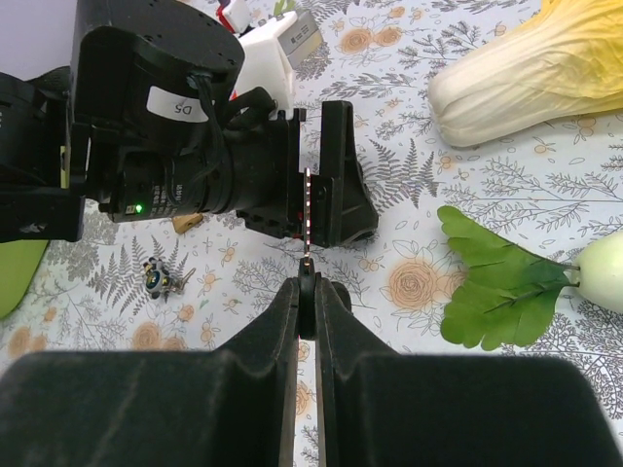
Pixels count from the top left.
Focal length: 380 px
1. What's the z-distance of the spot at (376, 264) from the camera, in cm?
34.7 cm
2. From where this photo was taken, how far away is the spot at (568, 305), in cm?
27.7 cm
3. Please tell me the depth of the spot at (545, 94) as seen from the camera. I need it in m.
0.290 m
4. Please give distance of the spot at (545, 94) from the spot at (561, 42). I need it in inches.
1.4 in
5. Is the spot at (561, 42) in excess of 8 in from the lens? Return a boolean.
true
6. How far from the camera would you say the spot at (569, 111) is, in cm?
30.3 cm
